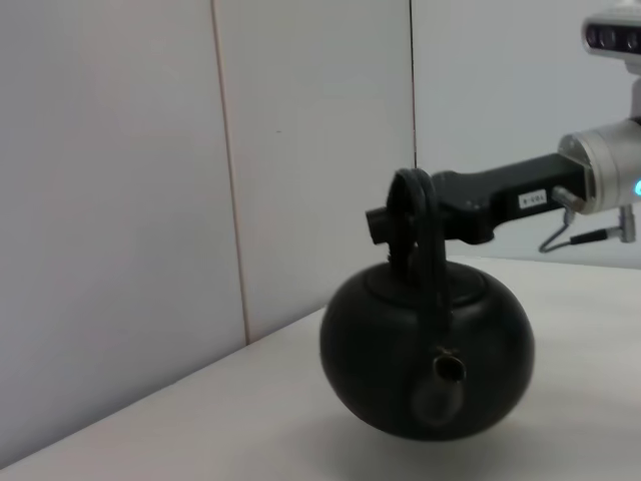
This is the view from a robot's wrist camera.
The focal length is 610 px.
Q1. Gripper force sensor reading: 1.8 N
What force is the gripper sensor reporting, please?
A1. It's reporting 1.8 N.

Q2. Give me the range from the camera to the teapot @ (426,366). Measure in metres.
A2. Close to 0.330 m.

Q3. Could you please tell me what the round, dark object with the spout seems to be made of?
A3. It has a smooth, dark finish that could be metal or ceramic, but I can't tell for certain from the photo.

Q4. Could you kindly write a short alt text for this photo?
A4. A robot arm's gripper holds a black teapot by its handle in front of pale panels.

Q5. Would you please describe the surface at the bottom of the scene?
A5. It is a plain, smooth white surface.

